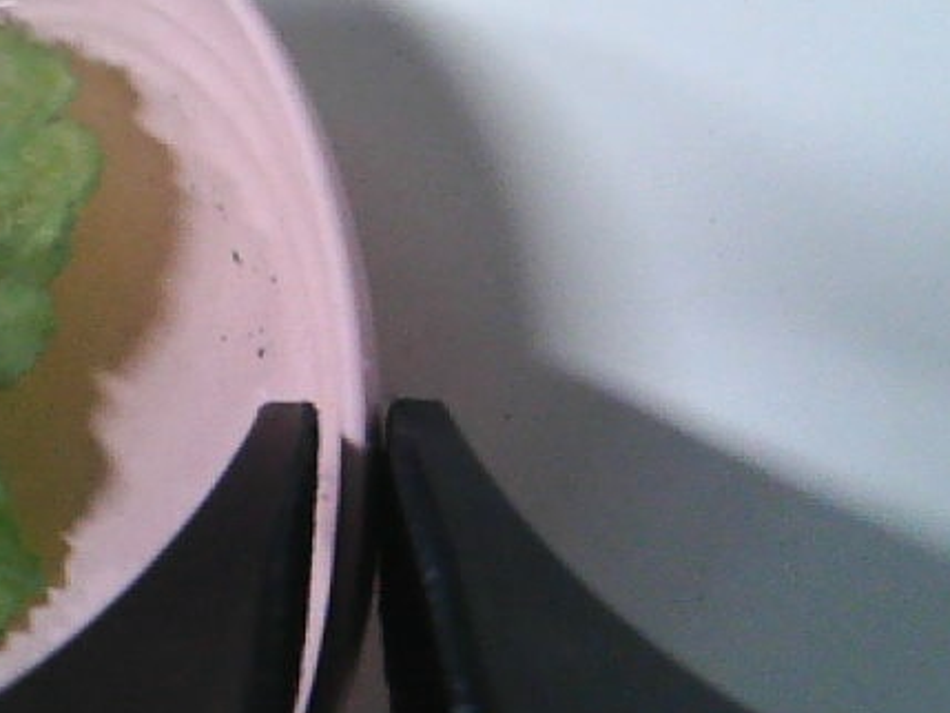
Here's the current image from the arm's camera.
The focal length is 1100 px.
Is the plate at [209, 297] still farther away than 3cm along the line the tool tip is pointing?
Yes.
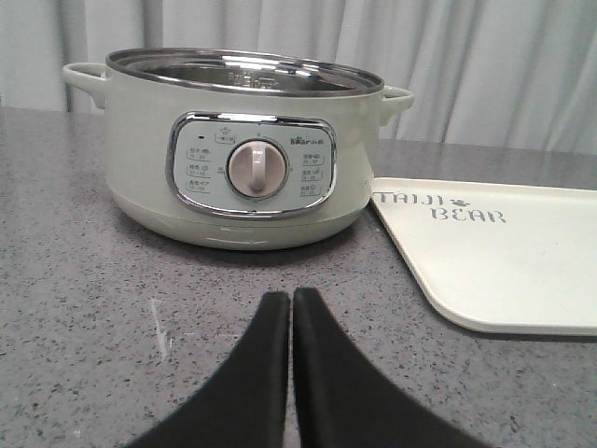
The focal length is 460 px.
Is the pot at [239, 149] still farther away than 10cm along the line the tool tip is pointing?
Yes.
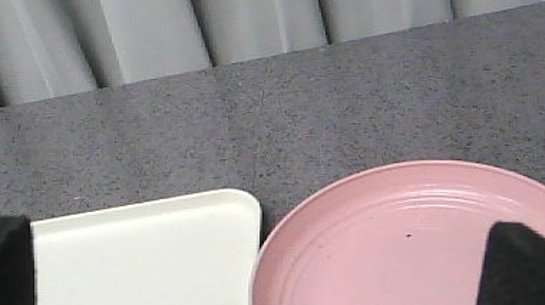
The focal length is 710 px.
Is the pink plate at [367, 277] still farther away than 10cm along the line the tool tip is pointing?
Yes.
